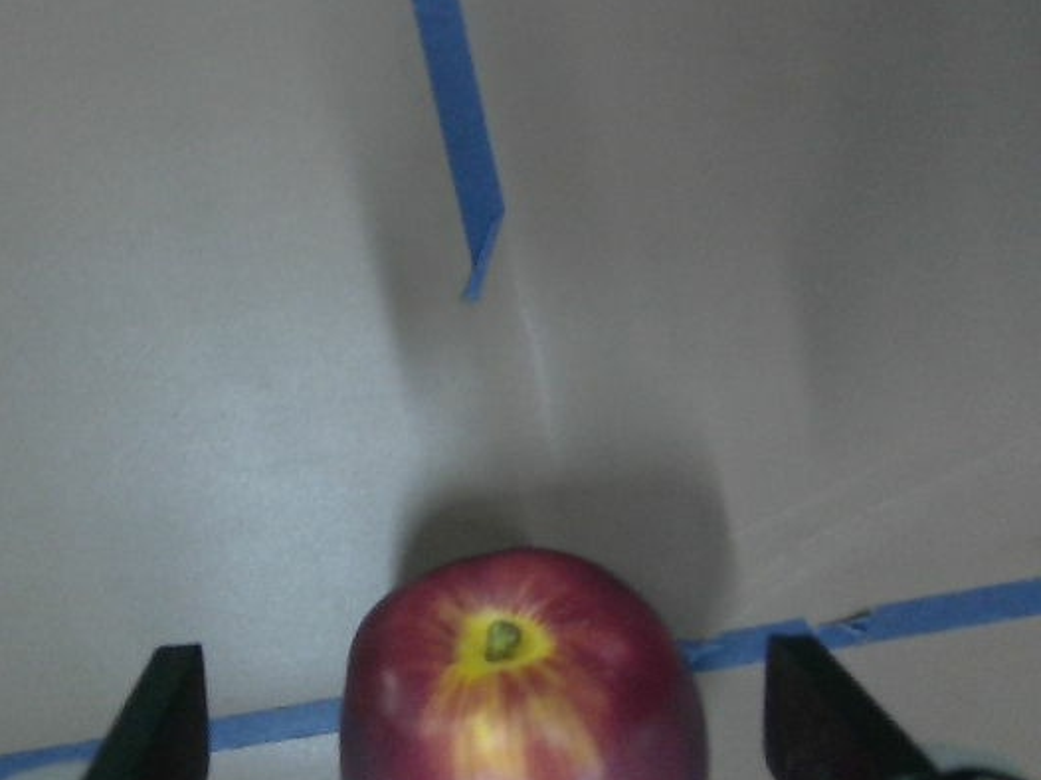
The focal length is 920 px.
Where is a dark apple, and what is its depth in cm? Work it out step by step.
Position in the image: (515, 676)
Edges: (347, 676), (691, 676)
Span in the image = 691 - 347 = 344 px
Real span ~ 7.3 cm
Distance from the camera = focal length * real span / span in the image = 920 * 7.3 / 344 = 19.5 cm
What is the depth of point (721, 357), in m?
0.209
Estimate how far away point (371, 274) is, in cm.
21.2
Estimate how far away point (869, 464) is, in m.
0.212
